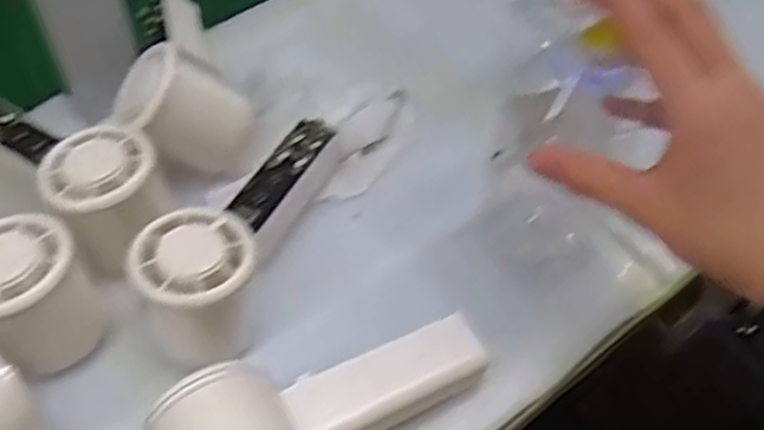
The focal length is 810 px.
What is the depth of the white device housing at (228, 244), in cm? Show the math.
Edge pixels: (305, 118), (183, 366)
Actual size ~ 14.3 cm
Size in the image = sqrt((305 - 183)**2 + (366 - 118)**2) = 276 px
Depth = focal length * actual size / size in the image = 810 * 14.3 / 276 = 42.0 cm
